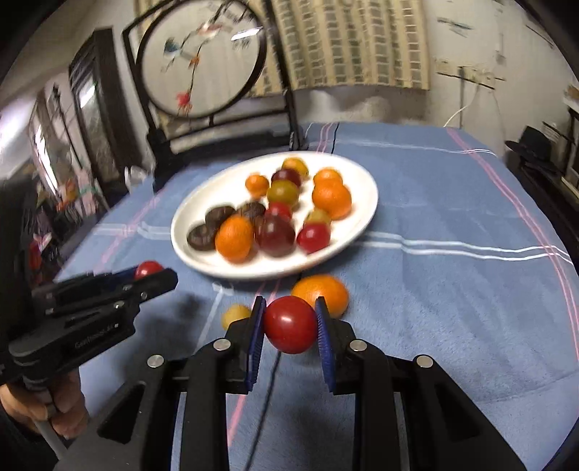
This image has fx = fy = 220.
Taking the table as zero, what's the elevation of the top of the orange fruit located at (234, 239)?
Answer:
4.6 cm
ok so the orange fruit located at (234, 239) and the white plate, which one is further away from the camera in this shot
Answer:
the white plate
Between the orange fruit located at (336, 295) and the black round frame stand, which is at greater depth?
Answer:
the black round frame stand
